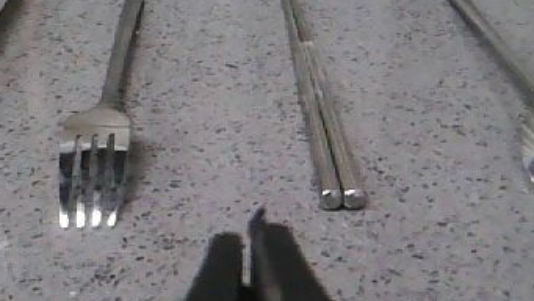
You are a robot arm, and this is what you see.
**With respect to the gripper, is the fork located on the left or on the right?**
left

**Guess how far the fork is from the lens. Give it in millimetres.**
265

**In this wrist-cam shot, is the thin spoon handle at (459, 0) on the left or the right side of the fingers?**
right

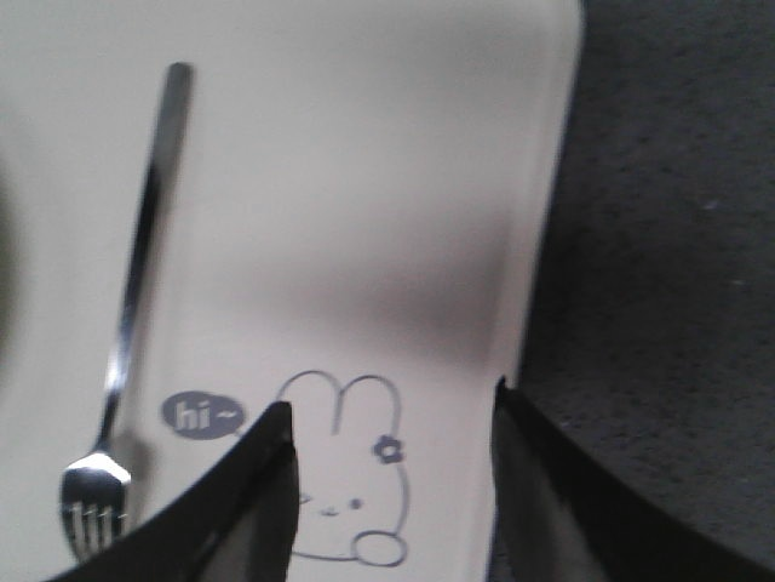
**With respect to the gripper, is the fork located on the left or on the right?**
left

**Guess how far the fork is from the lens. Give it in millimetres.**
214

